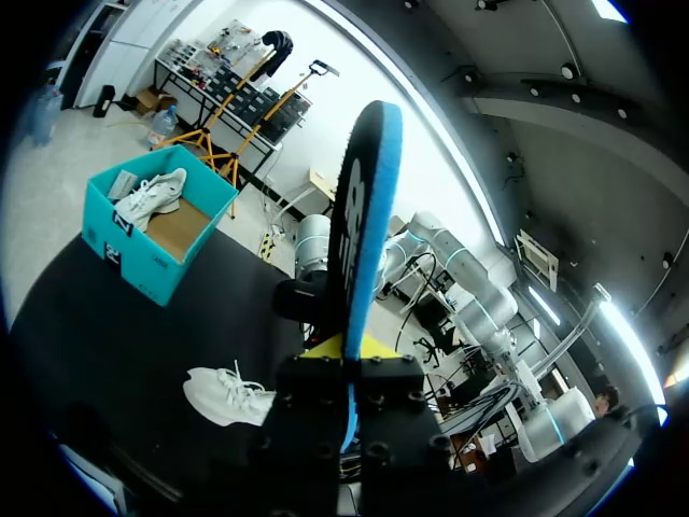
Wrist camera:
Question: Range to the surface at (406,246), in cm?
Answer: 72.1 centimetres

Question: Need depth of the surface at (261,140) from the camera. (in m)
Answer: 2.313 metres

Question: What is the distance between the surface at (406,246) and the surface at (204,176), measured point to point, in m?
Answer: 0.695 metres

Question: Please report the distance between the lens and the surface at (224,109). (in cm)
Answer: 205.2 centimetres

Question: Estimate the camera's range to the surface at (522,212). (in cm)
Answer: 390.3 centimetres

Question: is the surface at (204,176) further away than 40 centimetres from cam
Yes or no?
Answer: yes

